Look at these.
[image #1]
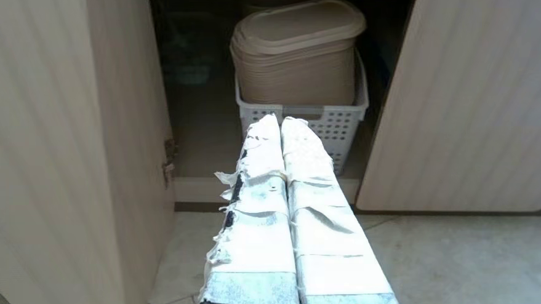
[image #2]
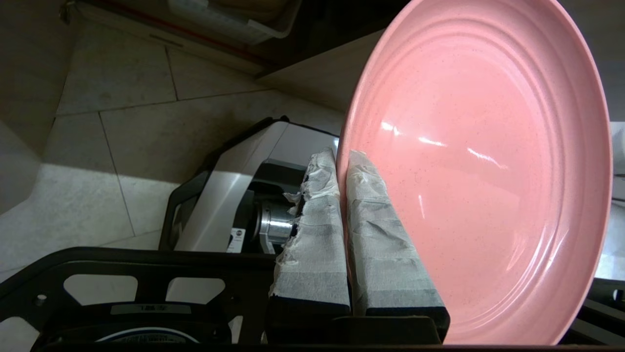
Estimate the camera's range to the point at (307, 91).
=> 0.850 meters
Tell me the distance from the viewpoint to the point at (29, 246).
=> 0.736 meters
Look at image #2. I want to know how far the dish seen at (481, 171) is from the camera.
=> 0.178 meters
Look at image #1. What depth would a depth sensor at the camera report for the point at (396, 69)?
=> 0.635 meters
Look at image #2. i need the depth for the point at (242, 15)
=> 0.605 meters
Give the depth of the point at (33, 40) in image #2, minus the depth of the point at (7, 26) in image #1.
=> 0.187 meters
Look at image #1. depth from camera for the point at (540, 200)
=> 0.873 meters
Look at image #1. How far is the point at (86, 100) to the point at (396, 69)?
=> 0.455 meters
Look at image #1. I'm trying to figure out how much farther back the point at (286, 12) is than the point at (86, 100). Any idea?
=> 0.338 meters
